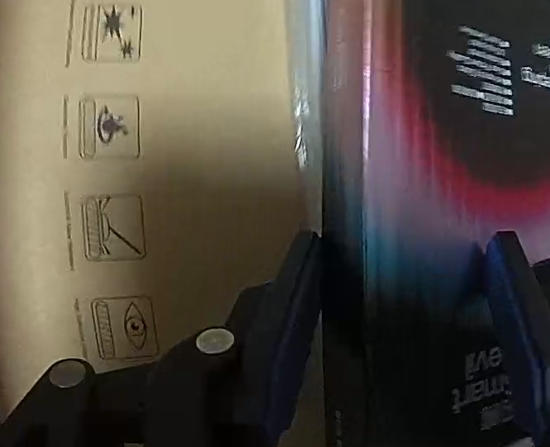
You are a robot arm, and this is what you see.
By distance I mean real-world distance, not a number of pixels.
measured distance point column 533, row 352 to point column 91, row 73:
0.13 meters
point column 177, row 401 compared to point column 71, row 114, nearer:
Point column 177, row 401
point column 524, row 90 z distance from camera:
0.13 meters
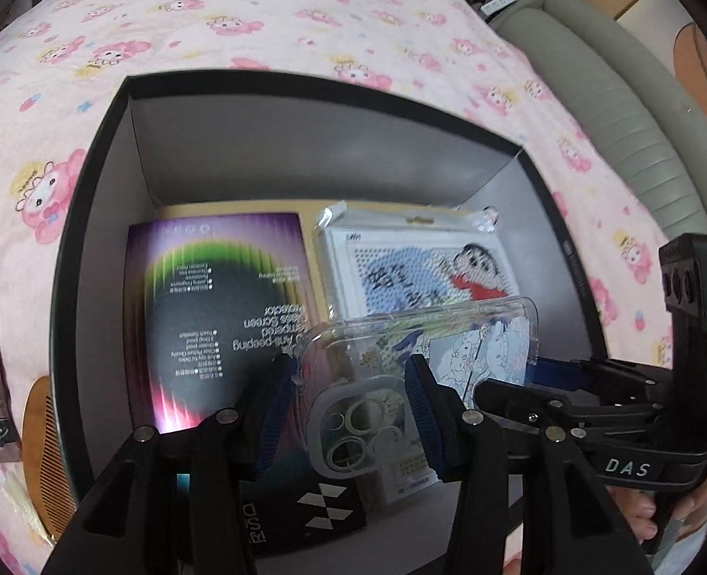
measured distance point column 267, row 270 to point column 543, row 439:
0.14 meters
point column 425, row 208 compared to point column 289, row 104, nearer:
Point column 289, row 104
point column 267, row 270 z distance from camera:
0.15 meters
